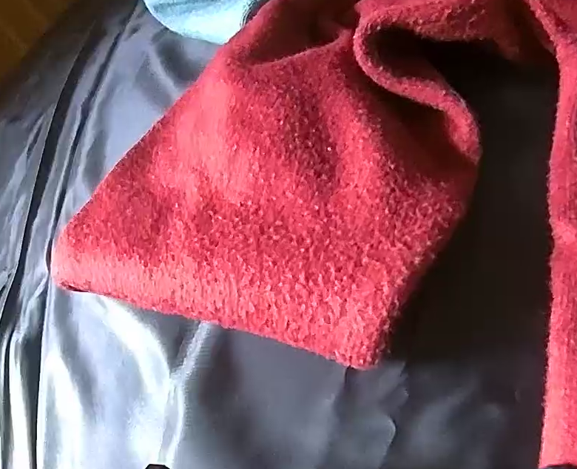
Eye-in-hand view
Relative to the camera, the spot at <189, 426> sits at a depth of 16.2 cm.
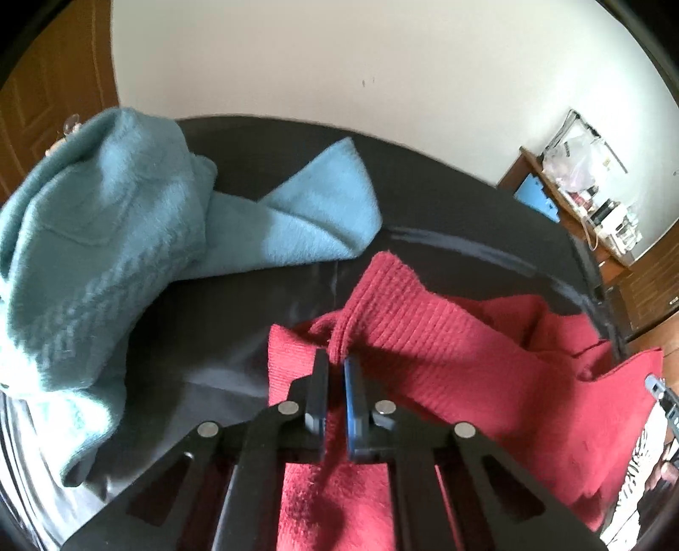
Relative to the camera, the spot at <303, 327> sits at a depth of 18.2 cm.
